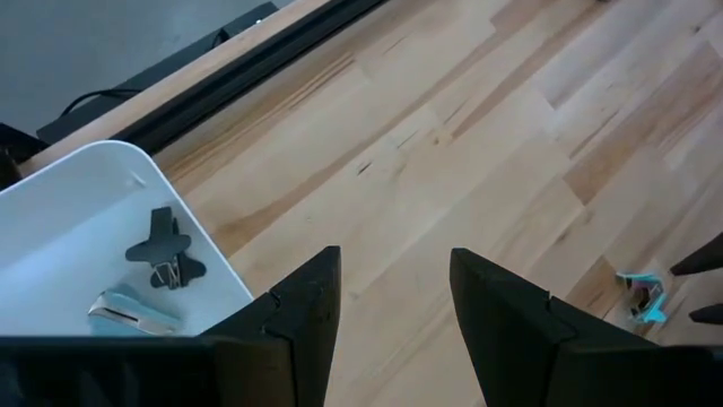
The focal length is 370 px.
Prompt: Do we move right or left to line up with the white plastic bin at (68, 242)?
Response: left

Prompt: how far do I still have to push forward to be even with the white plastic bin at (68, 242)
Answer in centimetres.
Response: 13.3cm

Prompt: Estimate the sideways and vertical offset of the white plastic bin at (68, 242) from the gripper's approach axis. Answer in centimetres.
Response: left by 21.8cm; down by 5.4cm

